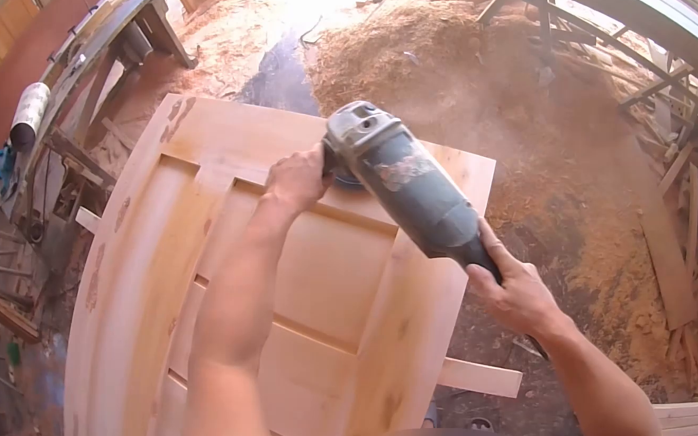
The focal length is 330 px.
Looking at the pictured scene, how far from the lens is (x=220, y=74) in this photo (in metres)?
2.09

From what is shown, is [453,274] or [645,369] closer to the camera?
[453,274]

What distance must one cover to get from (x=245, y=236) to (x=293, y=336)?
24.5cm

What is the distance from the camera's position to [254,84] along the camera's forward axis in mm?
2021

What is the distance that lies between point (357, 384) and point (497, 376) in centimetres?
23.7

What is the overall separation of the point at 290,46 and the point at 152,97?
1.13 metres

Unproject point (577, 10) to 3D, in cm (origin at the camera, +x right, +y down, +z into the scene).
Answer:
(188.8, -182.7, 185.6)

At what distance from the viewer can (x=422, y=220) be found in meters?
0.40

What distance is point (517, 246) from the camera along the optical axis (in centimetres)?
139.8

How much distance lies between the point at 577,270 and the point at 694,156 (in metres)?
1.41

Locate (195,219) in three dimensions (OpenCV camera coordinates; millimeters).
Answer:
(-329, 6, 637)

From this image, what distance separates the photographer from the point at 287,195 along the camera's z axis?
42.2 cm

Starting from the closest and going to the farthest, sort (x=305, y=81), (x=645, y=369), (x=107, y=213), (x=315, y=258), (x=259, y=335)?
(x=259, y=335)
(x=315, y=258)
(x=107, y=213)
(x=645, y=369)
(x=305, y=81)

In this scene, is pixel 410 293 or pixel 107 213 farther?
pixel 107 213

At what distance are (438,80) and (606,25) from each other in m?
2.06

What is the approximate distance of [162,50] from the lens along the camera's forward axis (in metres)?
1.88

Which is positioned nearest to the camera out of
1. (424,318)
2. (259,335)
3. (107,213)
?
(259,335)

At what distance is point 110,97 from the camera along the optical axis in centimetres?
221.1

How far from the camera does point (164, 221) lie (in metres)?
0.65

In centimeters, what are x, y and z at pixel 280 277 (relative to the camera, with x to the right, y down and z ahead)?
(-12.4, 10.6, 56.8)

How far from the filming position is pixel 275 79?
1991 mm

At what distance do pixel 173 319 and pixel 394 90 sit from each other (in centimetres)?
135.1

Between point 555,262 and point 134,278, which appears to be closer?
point 134,278
